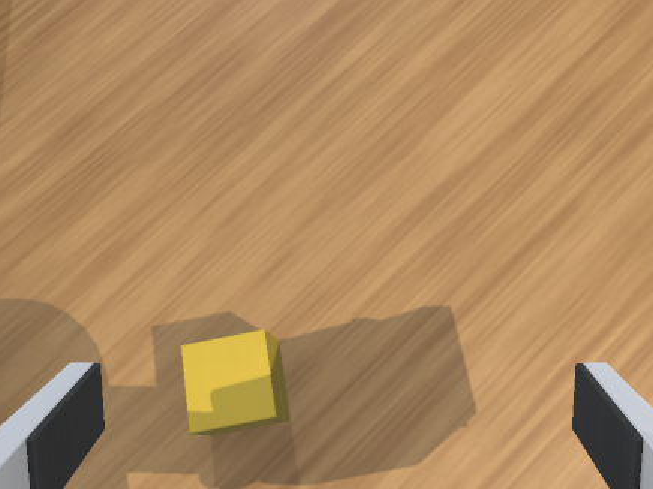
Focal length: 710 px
<question>Determine the left-right offset of the block from the fingertips.</question>
<answer>Left 29mm.</answer>
<question>What's the fingertip-to-target distance if the target is the surface at [388, 310]?</question>
<answer>~66mm.</answer>
<question>left/right + up/down from the gripper's centerline to the surface at [613, 36]</question>
<answer>Right 93mm, then up 82mm.</answer>
<question>What is the distance between the camera and the block?</question>
<answer>~191mm.</answer>
